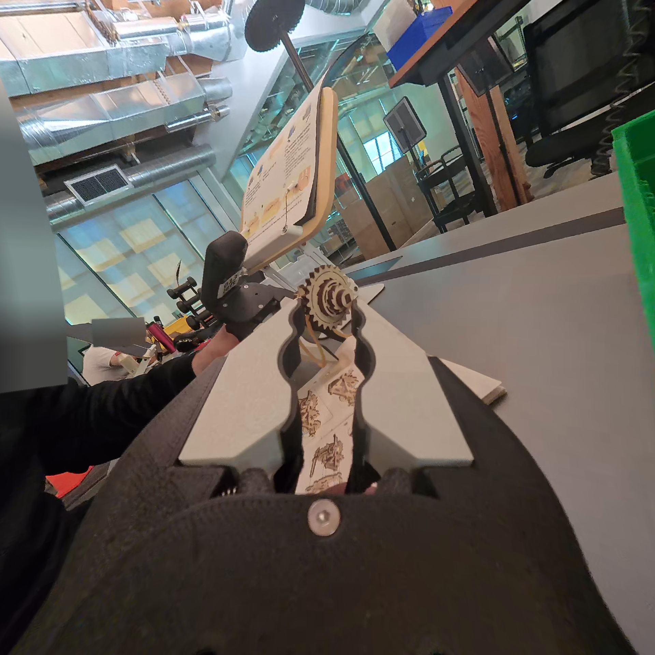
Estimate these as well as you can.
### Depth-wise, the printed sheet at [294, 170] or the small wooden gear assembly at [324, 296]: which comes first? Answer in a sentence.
Of the small wooden gear assembly at [324, 296] and the printed sheet at [294, 170], the one nearer the lens is the small wooden gear assembly.

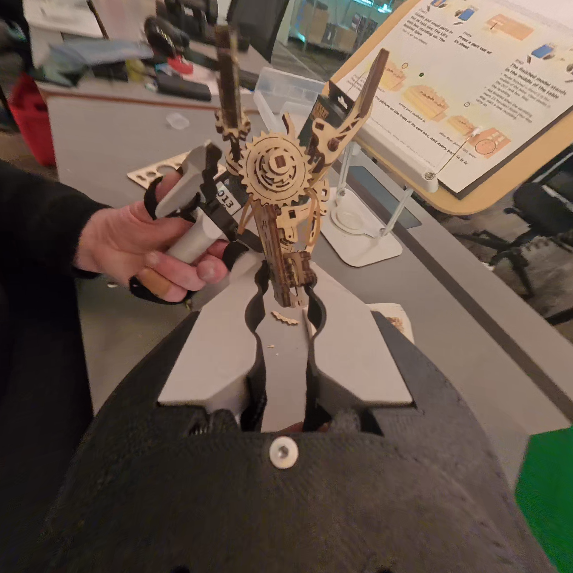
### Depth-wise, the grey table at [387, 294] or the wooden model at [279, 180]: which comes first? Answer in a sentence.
Of the wooden model at [279, 180] and the grey table at [387, 294], the one nearer the lens is the wooden model.

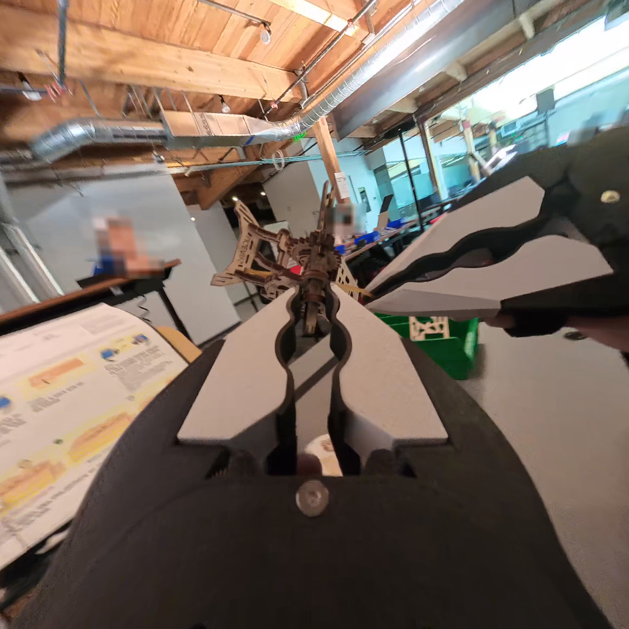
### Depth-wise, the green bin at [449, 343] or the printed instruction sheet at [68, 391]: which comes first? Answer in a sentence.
Of the printed instruction sheet at [68, 391] and the green bin at [449, 343], the one nearer the lens is the printed instruction sheet.

